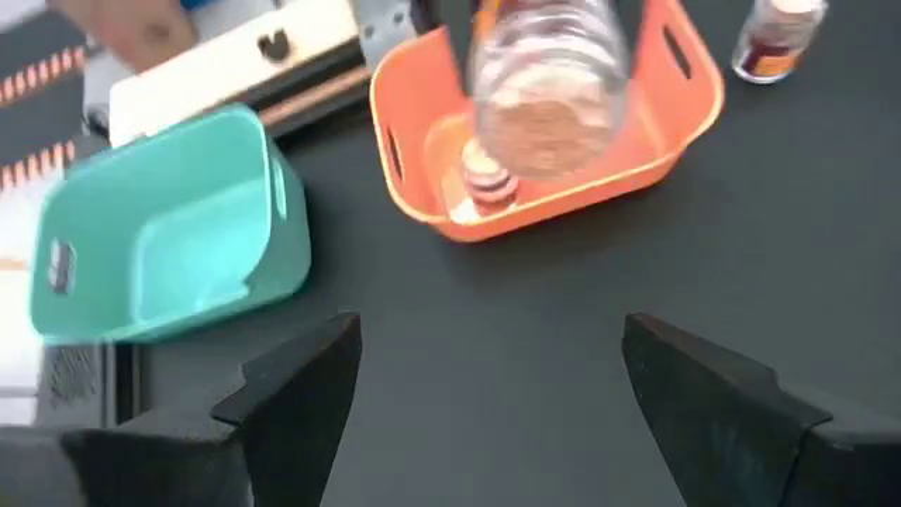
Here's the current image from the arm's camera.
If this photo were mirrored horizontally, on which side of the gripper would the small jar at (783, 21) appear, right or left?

Left

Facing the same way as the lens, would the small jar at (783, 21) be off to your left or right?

Right

